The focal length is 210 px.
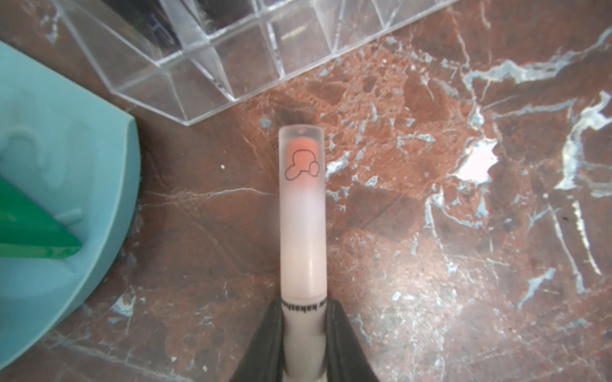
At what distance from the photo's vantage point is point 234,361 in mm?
100

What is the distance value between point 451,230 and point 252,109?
10.2cm

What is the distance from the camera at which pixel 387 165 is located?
96mm

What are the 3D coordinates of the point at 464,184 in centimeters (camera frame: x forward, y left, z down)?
(9.6, -7.0, -0.3)

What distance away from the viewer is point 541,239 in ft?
0.31

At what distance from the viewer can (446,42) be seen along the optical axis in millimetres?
94

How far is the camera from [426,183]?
0.10 m

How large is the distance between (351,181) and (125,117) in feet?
0.34

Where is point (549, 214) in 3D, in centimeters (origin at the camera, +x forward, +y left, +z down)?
(9.5, -10.7, 1.0)

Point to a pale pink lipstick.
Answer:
[303,214]

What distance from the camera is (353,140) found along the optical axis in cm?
9.6

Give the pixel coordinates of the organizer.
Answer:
[204, 75]

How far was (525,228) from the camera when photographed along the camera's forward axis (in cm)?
9.6

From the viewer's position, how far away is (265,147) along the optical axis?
9.7 centimetres

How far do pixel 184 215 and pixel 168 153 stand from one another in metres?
0.03

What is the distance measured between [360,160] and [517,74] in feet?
0.25
